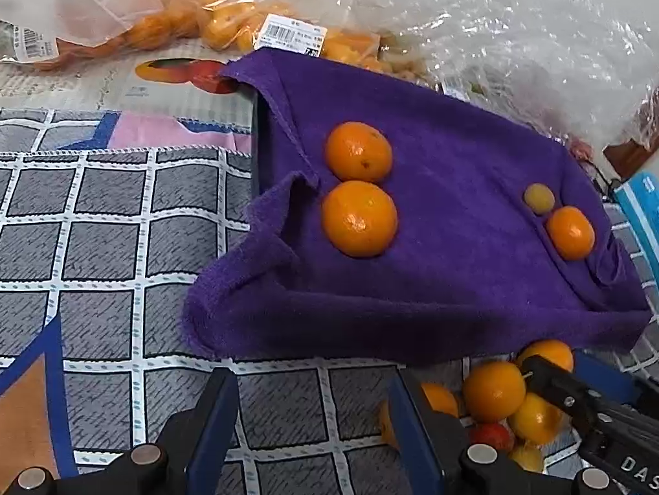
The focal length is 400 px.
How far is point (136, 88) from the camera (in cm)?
24.0
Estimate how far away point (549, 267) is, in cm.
27.5
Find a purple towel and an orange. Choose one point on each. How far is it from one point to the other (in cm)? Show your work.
Purple towel: at (472, 275), depth ≈ 23.9 cm
Orange: at (357, 211), depth ≈ 19.5 cm
Offset in the image plane ≈ 8.5 cm
Depth offset = 23.9 - 19.5 = 4.4 cm
Total distance = √(offset in the image plane² + depth offset²) = √(8.5² + 4.4²) = 9.6 cm
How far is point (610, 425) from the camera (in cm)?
11.7
